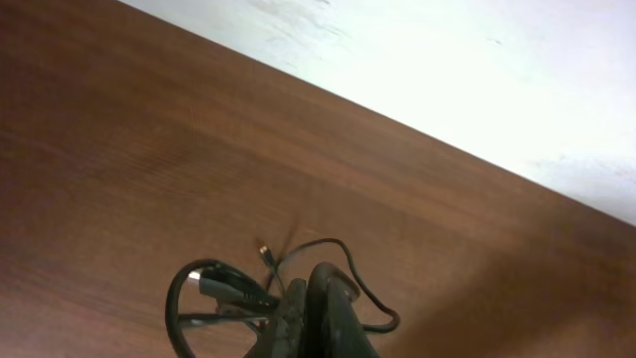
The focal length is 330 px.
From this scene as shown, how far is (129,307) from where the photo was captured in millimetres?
417

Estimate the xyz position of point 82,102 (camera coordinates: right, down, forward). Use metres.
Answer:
(-0.331, -0.108, 0.468)

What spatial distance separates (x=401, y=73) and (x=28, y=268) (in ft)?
1.767

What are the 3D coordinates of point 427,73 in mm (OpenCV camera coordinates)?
(149, -144, 450)

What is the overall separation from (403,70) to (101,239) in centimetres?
46.0

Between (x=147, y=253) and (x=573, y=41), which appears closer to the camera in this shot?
(x=573, y=41)

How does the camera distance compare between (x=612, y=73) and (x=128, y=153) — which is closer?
(x=612, y=73)

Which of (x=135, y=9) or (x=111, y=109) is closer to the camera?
(x=111, y=109)

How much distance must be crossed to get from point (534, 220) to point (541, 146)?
0.157 metres

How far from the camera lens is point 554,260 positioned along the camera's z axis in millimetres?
587

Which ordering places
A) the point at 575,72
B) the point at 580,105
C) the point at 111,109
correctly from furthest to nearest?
the point at 111,109, the point at 580,105, the point at 575,72

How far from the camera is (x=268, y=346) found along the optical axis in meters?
0.061

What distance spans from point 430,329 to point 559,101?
36.6 cm

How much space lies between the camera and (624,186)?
54.1 cm

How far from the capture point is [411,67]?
0.450 meters

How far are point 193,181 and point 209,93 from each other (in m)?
0.140

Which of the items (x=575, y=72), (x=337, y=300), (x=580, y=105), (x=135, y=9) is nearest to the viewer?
(x=337, y=300)

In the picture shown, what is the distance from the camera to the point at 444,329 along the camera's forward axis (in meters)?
0.506

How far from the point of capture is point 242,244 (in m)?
0.469

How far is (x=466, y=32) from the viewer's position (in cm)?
37.0

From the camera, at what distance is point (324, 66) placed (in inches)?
20.06

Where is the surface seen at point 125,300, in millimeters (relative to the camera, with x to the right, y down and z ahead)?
(-243, 152, 419)

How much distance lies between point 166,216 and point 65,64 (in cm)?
26.6
